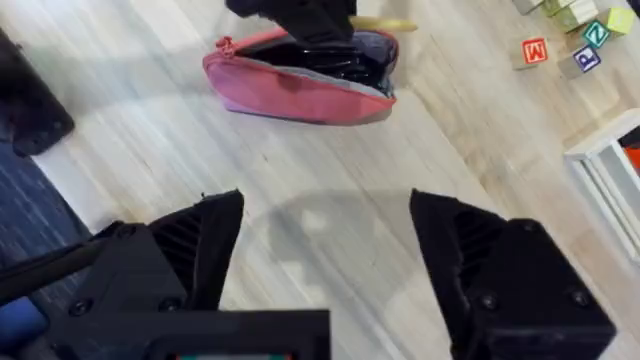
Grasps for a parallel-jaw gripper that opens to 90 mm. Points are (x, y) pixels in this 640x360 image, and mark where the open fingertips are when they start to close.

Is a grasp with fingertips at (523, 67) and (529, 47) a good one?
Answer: No

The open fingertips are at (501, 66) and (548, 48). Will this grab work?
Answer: Yes

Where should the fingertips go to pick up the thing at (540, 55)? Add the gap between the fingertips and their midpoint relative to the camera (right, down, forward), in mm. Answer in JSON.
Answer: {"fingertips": [[521, 77], [532, 37]], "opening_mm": 56, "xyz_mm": [271, -158, 489]}

